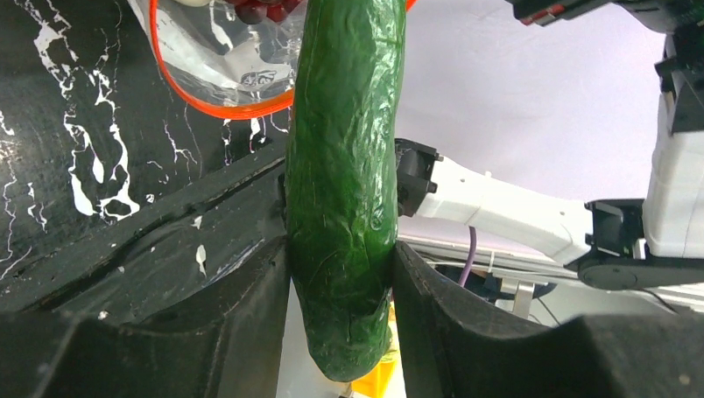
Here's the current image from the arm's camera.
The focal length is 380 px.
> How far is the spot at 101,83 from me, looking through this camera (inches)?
Around 8.5 inches.
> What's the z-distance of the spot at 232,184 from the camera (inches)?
Estimated at 13.6 inches.
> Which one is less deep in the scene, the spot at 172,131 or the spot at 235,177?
The spot at 172,131 is the nearer one.
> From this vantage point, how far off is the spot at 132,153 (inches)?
Depth: 9.5 inches.
